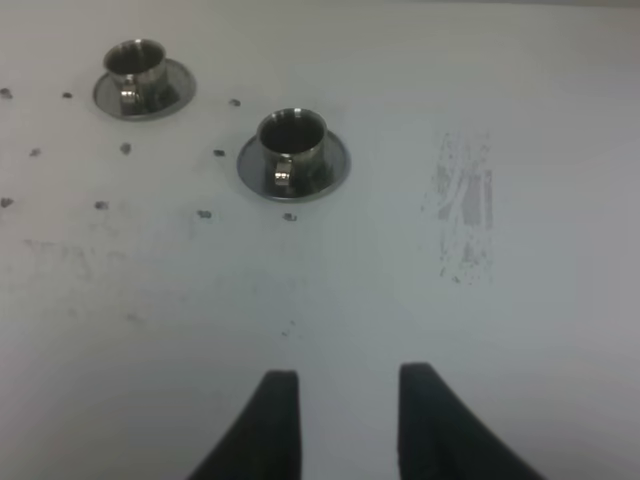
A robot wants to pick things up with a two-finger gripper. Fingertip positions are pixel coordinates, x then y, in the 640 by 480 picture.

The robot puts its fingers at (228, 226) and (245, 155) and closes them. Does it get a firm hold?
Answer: No

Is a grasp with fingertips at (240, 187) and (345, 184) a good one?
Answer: No

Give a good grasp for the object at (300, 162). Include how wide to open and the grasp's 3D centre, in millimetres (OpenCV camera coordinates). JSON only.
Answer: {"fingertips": [[240, 163], [340, 154]], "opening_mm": 86, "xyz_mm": [-23, -73, 515]}

